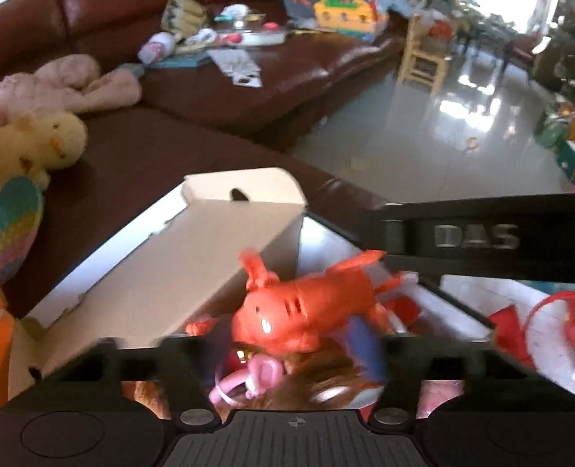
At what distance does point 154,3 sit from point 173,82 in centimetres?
53.6

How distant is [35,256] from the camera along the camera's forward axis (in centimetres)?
40.3

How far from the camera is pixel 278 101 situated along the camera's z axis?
1.02 metres

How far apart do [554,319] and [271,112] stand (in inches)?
37.00

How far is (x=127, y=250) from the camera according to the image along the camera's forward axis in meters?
0.41

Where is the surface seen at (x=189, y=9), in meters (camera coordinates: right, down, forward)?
(-0.427, -0.969, 1.142)

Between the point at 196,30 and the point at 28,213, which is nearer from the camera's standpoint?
the point at 28,213

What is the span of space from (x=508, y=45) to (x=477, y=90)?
1853mm

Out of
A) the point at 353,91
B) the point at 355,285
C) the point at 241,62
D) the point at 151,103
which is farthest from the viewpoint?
the point at 353,91

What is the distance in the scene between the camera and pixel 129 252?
0.41 meters

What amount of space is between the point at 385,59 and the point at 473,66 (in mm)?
2247

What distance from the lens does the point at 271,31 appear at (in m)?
1.24

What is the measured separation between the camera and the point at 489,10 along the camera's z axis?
3.12m

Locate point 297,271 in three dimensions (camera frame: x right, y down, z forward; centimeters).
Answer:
(1.1, 4.4, 38.6)

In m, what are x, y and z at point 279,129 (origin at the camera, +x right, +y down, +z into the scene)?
(-0.028, -0.372, 1.143)

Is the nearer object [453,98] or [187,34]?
[187,34]

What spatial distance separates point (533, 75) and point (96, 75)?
5.01 meters

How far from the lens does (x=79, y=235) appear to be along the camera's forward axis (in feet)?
1.45

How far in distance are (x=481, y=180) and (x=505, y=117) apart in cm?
135.8

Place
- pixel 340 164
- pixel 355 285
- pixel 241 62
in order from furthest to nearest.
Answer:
1. pixel 340 164
2. pixel 241 62
3. pixel 355 285

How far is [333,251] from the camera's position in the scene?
0.33 meters

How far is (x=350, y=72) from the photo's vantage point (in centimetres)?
148.0

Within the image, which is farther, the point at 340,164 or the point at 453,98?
the point at 453,98
